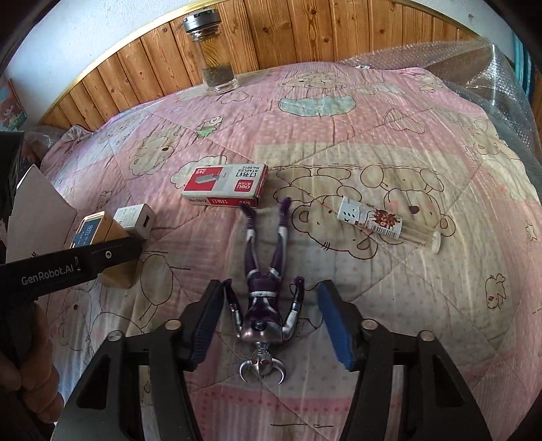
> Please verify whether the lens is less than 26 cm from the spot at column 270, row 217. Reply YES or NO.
YES
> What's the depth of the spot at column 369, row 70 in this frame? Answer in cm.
Approximately 33.4 cm
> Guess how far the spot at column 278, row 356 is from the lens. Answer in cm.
Approximately 10.4 cm
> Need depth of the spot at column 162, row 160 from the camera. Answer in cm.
Approximately 23.3 cm
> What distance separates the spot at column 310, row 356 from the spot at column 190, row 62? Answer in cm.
Approximately 60.1 cm
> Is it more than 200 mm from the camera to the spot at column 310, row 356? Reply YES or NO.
NO
